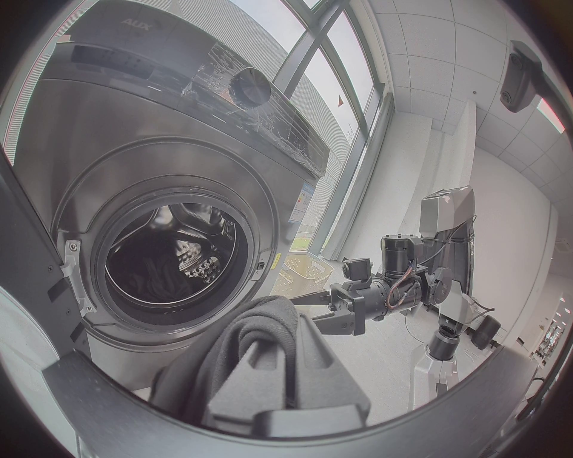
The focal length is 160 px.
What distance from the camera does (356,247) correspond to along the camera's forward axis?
222.5cm

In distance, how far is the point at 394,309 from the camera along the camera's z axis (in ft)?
0.60

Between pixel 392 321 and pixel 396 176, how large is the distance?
1.93 meters

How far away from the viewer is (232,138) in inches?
7.87

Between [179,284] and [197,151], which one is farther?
[179,284]

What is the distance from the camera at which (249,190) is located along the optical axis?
0.28 metres

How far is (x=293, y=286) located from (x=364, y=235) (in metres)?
1.85

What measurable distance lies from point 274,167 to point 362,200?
223.5 cm

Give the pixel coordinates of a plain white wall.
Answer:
[512, 239]

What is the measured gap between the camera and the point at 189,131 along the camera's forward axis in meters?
0.15

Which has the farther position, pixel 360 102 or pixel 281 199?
pixel 360 102

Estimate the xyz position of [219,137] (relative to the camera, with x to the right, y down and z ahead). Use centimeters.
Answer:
(-9.2, -12.8, 18.6)

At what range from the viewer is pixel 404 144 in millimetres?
1838

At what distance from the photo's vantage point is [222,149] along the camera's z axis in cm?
20.1

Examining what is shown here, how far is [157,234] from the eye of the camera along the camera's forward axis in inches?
15.77

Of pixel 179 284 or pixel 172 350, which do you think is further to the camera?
pixel 179 284

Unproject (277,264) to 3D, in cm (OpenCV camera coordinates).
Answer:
(-2.7, 10.7, 45.4)

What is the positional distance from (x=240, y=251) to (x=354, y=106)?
203.6 cm
